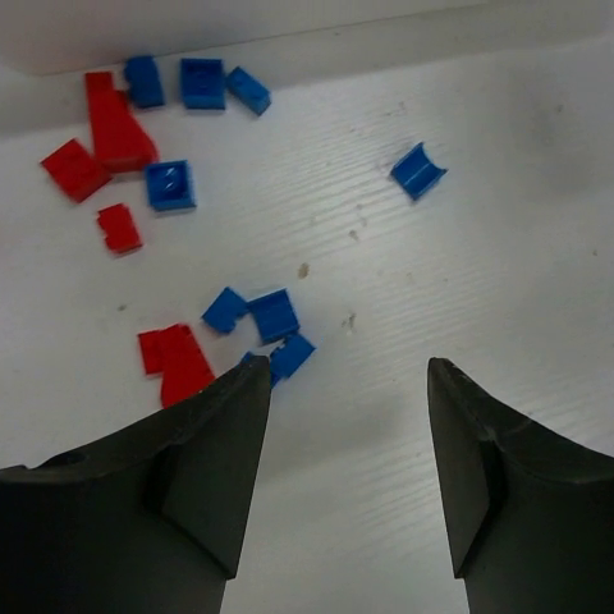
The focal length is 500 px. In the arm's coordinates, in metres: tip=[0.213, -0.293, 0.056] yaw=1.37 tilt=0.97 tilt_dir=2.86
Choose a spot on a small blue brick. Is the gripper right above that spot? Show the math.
Small blue brick: at (242, 86)
Where the gripper would land: (346, 364)
Error right in the image ≈ -0.040 m
Error up in the image ≈ 0.106 m
Image right, in the arm's axes = (cos(yaw), sin(yaw)) = (cos(1.37), sin(1.37)) = (0.199, 0.980)
Image up, in the arm's axes = (-sin(yaw), cos(yaw)) = (-0.980, 0.199)
Move = error right × image right + error up × image up = -0.040 × (0.199, 0.980) + 0.106 × (-0.980, 0.199) = (-0.112, -0.018) m
New position = tip + move = (0.213, -0.293) + (-0.112, -0.018) = (0.101, -0.311) m
Distance to move = √((-0.112)² + (-0.018)²) = 0.113 m
Lined up (within 0.02 m)? 0.113 ≥ 0.02, so no
